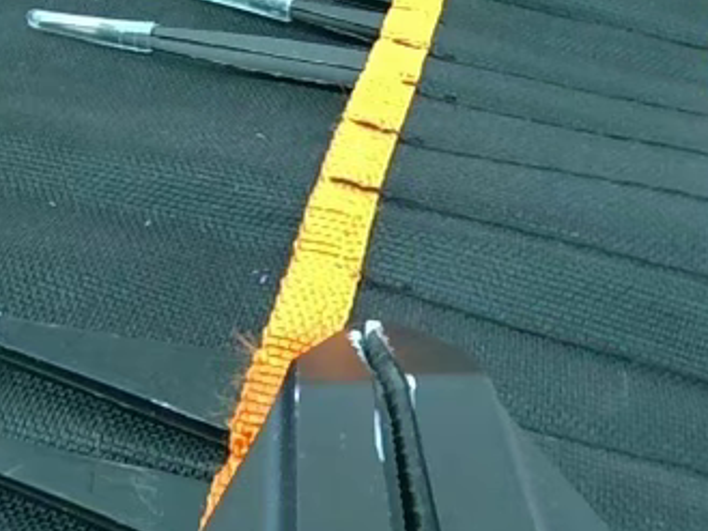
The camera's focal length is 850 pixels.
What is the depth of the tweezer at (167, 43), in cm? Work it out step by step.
True size ≈ 6.6 cm
Edges: (30, 26), (361, 69)
Size in the image = √((361 - 30)² + (69 - 26)²) = 334 px
Distance from the camera = focal length × true size / size in the image = 850 × 6.6 / 334 = 16.8 cm
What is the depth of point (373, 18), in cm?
17.3
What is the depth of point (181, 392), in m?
0.109
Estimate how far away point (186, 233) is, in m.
0.131
